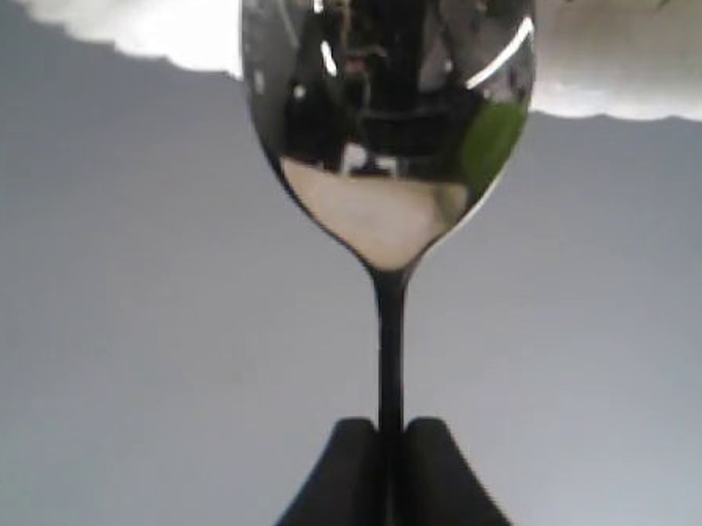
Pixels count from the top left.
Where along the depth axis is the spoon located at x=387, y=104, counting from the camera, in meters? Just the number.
0.103
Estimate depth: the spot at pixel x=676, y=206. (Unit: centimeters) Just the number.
65.8
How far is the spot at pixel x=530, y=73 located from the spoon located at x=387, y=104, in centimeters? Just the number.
2.0
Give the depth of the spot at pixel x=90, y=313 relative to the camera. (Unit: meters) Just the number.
0.615
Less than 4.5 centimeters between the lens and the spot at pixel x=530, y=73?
no
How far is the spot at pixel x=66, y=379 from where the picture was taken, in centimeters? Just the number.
61.5
